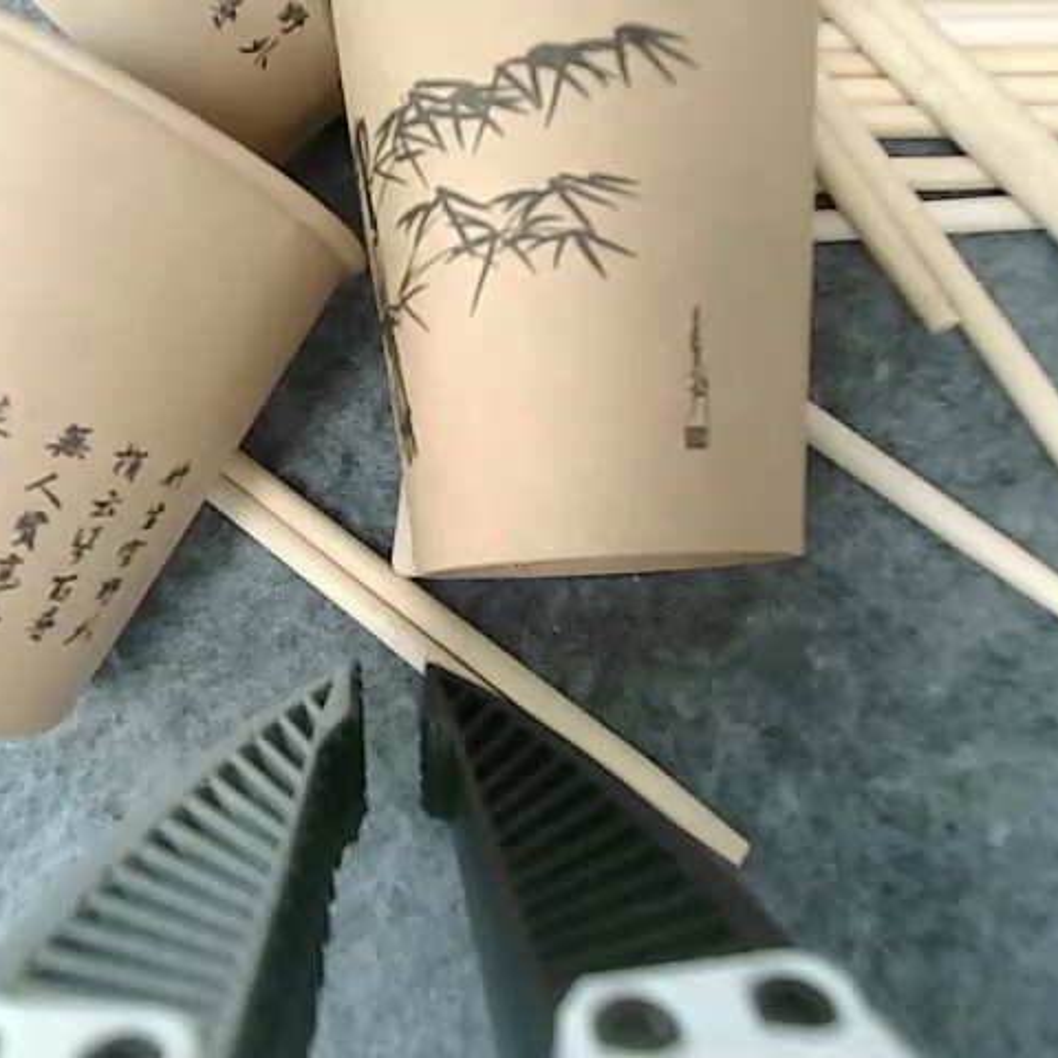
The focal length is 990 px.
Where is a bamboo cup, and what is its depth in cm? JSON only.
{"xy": [594, 285], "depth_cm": 11.5}
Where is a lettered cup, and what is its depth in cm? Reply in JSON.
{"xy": [27, 375], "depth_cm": 12.4}
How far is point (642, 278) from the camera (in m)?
0.12
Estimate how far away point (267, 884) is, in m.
0.09
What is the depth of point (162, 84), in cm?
15.4
